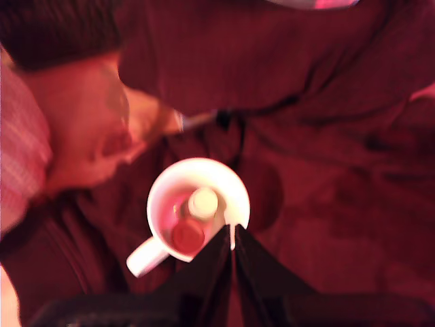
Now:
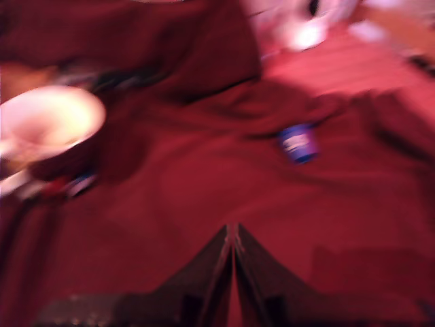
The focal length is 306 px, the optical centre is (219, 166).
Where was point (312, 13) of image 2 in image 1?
out of view
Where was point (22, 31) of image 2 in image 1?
[151, 62]
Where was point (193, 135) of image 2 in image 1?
[327, 171]
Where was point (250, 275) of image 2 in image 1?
on the gripper
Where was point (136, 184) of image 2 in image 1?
[271, 240]
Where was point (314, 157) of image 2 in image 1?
out of view
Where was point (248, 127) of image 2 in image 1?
[395, 164]
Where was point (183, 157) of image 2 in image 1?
[318, 203]
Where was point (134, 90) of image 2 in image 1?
[265, 116]
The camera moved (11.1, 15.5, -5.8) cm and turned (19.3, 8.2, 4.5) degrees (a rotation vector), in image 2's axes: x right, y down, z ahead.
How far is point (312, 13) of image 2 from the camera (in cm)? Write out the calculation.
In image 1: out of view, so can't triangulate
Depth by eye ~ 56.4 cm
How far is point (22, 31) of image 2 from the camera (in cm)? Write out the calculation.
In image 1: (151, 62)
Lens distortion: small
Corrected for the turn = (151, 62) rotated by (-19.3, -8.2, -4.5) degrees = (104, 174)
Parallax in y = 174 - 31 = 143 px
Pixels from centre = 174 - 166 = 8 px
Depth = (focal length * move down - pixels from centre * move ahead) / parallax = (306 * 15.5 - 8 * (-5.8)) / 143 = (4743 - (-46.4)) / 143 = 4789.4 / 143 = 33.5 cm
